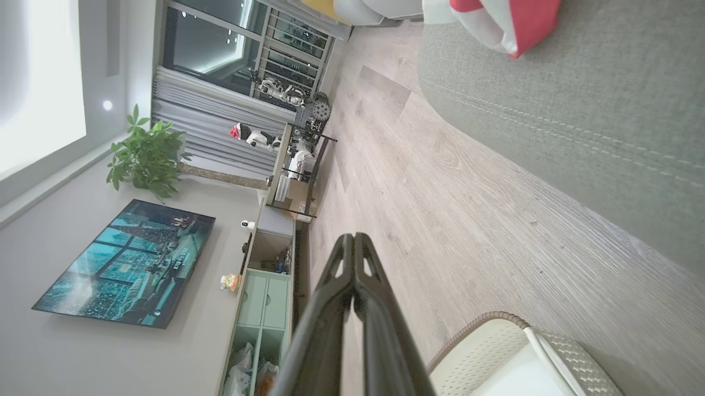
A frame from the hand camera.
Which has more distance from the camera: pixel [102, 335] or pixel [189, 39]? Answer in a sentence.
Pixel [189, 39] sits farther back.
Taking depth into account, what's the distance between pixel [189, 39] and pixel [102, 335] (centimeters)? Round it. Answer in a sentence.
It's about 349 cm.
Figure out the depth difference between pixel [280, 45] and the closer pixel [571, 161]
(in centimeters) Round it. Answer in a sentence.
It's 330 cm farther away.
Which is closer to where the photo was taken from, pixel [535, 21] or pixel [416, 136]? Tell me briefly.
Going with pixel [535, 21].
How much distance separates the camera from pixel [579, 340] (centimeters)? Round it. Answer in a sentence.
That's 42 cm.
